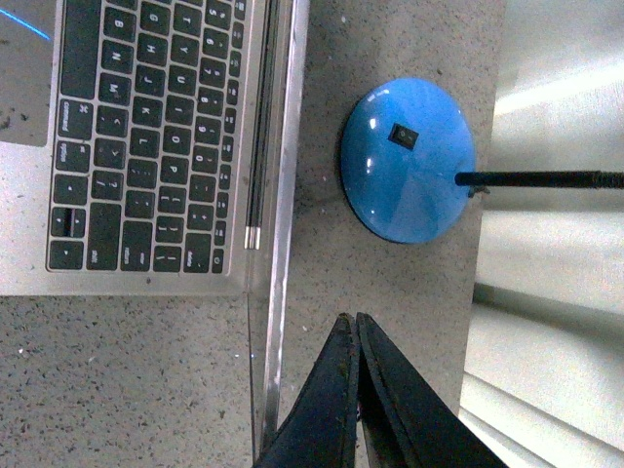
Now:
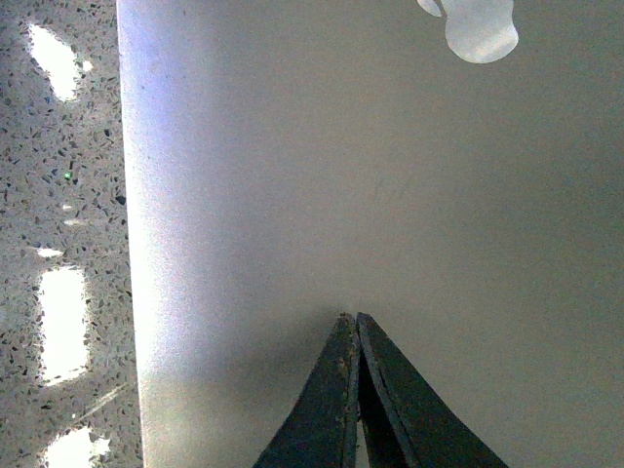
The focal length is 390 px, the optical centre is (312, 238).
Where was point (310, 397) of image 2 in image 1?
on the gripper
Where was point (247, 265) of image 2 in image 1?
out of view
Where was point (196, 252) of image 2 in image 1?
out of view
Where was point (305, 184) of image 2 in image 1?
out of view
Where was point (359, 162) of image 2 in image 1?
out of view
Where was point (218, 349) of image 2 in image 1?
out of view
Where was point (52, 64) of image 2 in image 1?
out of view
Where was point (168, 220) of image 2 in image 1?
out of view
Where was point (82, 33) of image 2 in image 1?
out of view
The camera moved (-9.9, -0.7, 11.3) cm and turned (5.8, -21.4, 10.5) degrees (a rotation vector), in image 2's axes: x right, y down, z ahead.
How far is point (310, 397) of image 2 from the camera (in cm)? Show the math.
Match in image 1: it moves with the camera, so can't triangulate
Estimated depth ≈ 6.9 cm
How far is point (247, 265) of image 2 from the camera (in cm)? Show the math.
Match in image 1: out of view, so can't triangulate
Estimated depth ≈ 10.4 cm
